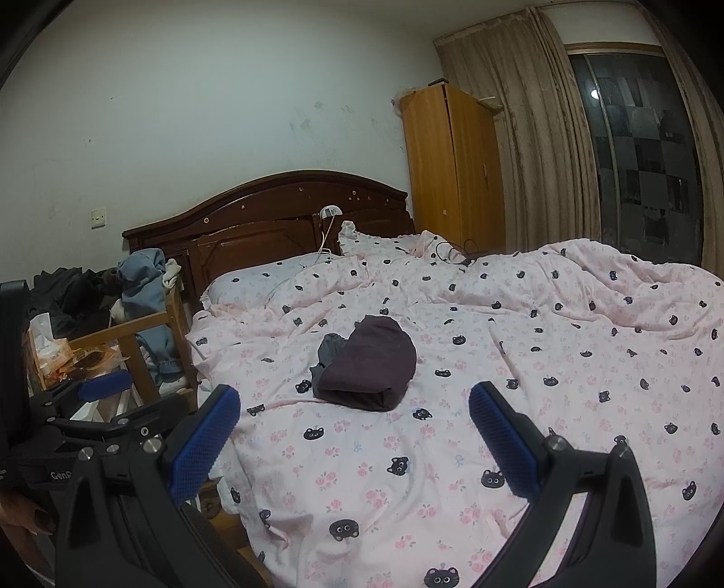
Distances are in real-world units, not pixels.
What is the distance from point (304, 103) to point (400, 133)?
0.774 meters

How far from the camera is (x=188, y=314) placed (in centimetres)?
118.7

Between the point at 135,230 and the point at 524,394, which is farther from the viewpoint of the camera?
the point at 135,230

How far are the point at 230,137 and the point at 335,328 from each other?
3.940 ft

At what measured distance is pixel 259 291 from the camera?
3.188ft

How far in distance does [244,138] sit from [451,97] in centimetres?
133.9

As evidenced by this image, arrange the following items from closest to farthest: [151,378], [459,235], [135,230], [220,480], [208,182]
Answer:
[220,480], [151,378], [135,230], [208,182], [459,235]

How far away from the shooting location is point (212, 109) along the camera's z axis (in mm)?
1069

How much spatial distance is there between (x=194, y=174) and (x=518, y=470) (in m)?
1.530

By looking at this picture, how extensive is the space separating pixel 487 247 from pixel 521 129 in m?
1.031

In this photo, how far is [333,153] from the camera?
1523 mm

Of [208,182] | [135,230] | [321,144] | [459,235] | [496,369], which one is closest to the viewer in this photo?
[496,369]

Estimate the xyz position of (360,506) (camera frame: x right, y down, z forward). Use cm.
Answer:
(0.8, 23.0, 25.6)

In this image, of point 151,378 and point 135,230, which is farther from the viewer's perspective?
point 135,230

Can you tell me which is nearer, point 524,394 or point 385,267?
point 524,394

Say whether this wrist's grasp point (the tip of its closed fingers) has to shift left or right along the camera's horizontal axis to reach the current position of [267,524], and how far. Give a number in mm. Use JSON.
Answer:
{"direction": "left", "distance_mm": 110}

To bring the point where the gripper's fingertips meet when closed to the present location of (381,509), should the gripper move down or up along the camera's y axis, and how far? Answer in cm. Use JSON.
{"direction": "down", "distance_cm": 19.2}

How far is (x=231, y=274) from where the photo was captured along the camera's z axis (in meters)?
1.059

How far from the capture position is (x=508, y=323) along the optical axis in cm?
69.9

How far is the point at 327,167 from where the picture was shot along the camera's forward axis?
5.001ft

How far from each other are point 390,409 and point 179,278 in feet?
3.884

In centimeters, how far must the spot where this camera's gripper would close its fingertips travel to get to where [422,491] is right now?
23.6

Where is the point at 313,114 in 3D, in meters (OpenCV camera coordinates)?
(-0.241, -1.152, 1.391)

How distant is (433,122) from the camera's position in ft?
4.985

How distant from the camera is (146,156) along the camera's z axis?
946 mm

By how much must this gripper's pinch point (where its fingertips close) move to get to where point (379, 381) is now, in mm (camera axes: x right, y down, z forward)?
(41, 89, 307)

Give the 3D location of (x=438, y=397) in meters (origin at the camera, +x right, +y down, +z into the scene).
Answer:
(0.149, 0.163, 0.452)
